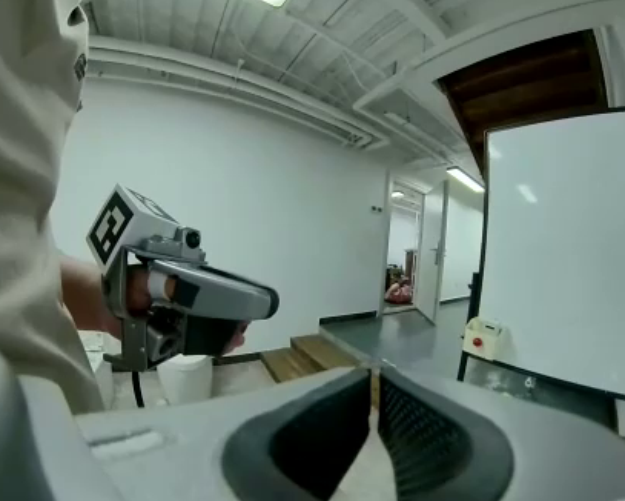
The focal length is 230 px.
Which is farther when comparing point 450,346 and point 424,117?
point 424,117

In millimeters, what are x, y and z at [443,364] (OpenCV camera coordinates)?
(1048, 980, 1609)

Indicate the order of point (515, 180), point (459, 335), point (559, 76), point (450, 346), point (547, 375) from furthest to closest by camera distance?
point (459, 335), point (450, 346), point (559, 76), point (515, 180), point (547, 375)

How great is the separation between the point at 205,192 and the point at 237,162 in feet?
1.394

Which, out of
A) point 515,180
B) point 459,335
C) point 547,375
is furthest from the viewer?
point 459,335

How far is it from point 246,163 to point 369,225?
5.429 feet

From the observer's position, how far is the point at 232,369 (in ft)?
6.768

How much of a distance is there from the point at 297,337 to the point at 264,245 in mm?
1044

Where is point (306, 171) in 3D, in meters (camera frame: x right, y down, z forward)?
(-0.088, -0.879, 2.558)

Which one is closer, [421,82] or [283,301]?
[421,82]

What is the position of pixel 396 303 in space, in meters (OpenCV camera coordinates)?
(1.457, 0.948, 3.824)

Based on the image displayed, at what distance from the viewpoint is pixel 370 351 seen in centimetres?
196.4

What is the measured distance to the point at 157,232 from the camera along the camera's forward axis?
21.1cm

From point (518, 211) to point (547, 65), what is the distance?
156.9 centimetres

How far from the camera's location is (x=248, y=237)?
2286mm

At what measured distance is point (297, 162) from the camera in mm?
2506

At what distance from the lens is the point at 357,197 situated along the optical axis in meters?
2.872

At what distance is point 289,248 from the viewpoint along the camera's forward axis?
8.125ft

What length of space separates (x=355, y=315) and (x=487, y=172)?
2489 millimetres

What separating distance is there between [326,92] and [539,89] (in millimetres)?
2058

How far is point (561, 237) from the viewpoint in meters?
0.446

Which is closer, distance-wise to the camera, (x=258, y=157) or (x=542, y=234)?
(x=542, y=234)

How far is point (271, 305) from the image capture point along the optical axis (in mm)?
181
